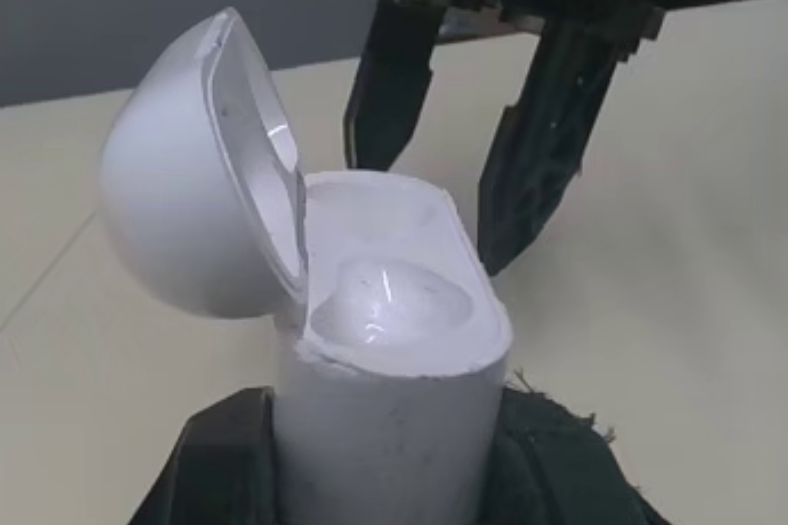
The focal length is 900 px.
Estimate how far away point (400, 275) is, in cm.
8.4
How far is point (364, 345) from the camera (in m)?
0.076
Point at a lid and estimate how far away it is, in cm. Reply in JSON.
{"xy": [197, 176], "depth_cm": 7.4}
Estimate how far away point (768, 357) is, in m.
0.269
